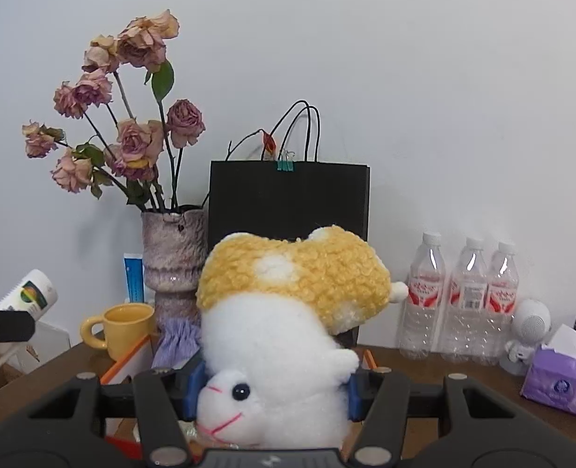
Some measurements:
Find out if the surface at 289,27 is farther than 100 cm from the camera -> no
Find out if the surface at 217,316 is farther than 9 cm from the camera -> yes
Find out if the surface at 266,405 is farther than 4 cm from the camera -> yes
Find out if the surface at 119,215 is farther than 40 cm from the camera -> yes
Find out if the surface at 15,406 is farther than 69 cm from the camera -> no
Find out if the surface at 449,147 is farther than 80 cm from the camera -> no
